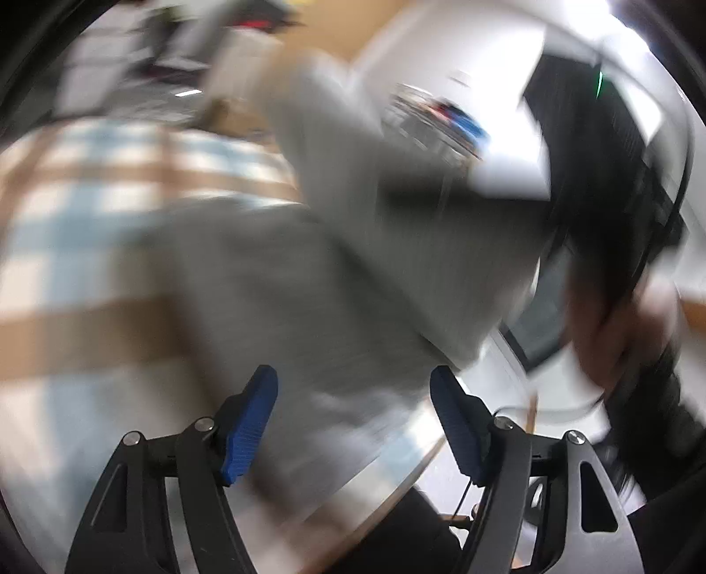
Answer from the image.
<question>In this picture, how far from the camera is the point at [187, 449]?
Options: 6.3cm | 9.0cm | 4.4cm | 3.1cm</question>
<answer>6.3cm</answer>
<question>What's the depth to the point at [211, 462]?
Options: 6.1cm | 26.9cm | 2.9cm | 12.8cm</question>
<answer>6.1cm</answer>
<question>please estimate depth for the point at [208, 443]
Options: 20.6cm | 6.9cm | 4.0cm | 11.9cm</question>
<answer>6.9cm</answer>
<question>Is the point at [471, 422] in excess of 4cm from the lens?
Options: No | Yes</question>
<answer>Yes</answer>
